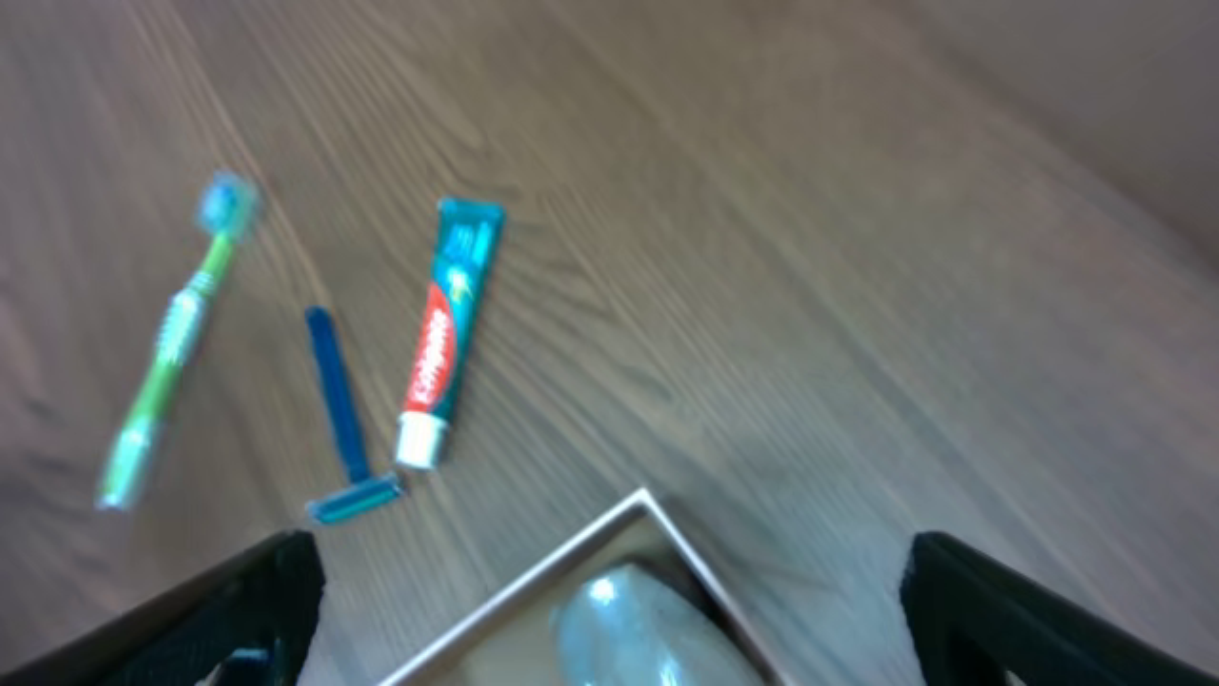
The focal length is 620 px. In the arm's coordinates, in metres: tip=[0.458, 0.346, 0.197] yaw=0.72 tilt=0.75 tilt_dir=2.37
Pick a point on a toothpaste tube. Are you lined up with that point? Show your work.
Toothpaste tube: at (471, 220)
Spot straight below the gripper: (636, 552)
Gap right in the image ≈ -0.089 m
Gap up in the image ≈ 0.173 m
Image right, in the arm's axes = (cos(yaw), sin(yaw)) = (cos(0.72), sin(0.72)) = (0.752, 0.659)
Image up, in the arm's axes = (-sin(yaw), cos(yaw)) = (-0.659, 0.752)
Move = gap right × image right + gap up × image up = -0.089 × (0.752, 0.659) + 0.173 × (-0.659, 0.752) = (-0.181, 0.071) m
Target = tip + move = (0.458, 0.346) + (-0.181, 0.071) = (0.277, 0.417) m
Length of the move = √((-0.181)² + 0.071²) = 0.194 m
Lined up (within 0.02 m)? 0.194 ≥ 0.02, so no
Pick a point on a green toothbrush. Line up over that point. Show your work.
Green toothbrush: at (231, 197)
Spot straight below the gripper: (636, 552)
Gap right in the image ≈ -0.234 m
Gap up in the image ≈ 0.193 m
Image right, in the arm's axes = (cos(yaw), sin(yaw)) = (cos(0.72), sin(0.72)) = (0.752, 0.659)
Image up, in the arm's axes = (-sin(yaw), cos(yaw)) = (-0.659, 0.752)
Move = gap right × image right + gap up × image up = -0.234 × (0.752, 0.659) + 0.193 × (-0.659, 0.752) = (-0.303, -0.009) m
Target = tip + move = (0.458, 0.346) + (-0.303, -0.009) = (0.155, 0.337) m
Length of the move = √((-0.303)² + (-0.009)²) = 0.303 m
Already lined up (within 0.02 m)? 0.303 ≥ 0.02, so no
